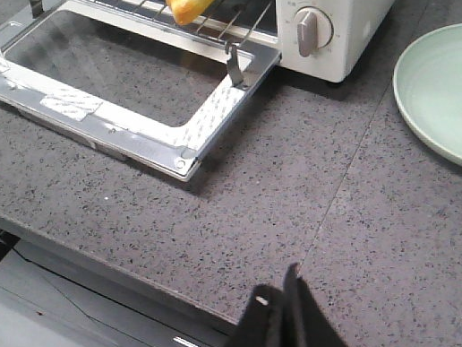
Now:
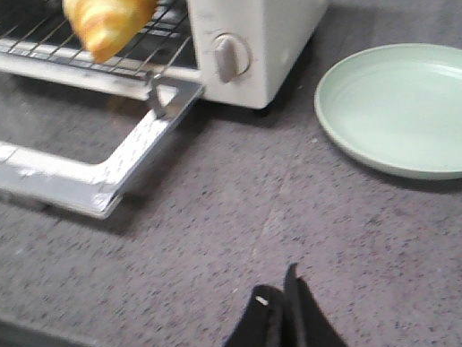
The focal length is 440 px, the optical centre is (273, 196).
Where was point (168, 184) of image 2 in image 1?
[240, 150]
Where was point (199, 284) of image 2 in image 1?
[266, 254]
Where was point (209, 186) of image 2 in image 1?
[280, 157]
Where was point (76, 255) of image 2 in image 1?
[154, 211]
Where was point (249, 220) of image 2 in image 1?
[316, 196]
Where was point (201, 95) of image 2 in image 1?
[278, 62]
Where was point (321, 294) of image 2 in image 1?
[382, 280]
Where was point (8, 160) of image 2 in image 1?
[96, 112]
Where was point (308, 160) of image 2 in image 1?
[379, 141]
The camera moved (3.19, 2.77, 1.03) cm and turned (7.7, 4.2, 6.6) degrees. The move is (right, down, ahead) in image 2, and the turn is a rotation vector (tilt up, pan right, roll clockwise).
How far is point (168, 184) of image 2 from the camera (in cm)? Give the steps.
Same point in image 1: (240, 150)
Lens distortion: small
With the camera's turn undone = (240, 150) rotated by (-7.7, -4.2, -6.6) degrees = (206, 215)
Shift in x = 206 - 168 = 38 px
Pixels from centre = 206 - 273 = -67 px
Depth = (focal length · move right - pixels from centre · move ahead) / shift = (440 · 3.19 - (-67) · 1.03) / 38 = (1403.6 - (-69.01)) / 38 = 1472.61 / 38 = 38.8 cm
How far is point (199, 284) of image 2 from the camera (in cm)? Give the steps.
Same point in image 1: (266, 254)
Lens distortion: small
With the camera's turn undone = (266, 254) rotated by (-7.7, -4.2, -6.6) degrees = (243, 318)
Shift in x = 243 - 199 = 44 px
Pixels from centre = 243 - 273 = -30 px
Depth = (focal length · move right - pixels from centre · move ahead) / shift = (440 · 3.19 - (-30) · 1.03) / 44 = (1403.6 - (-30.9)) / 44 = 1434.5 / 44 = 32.6 cm
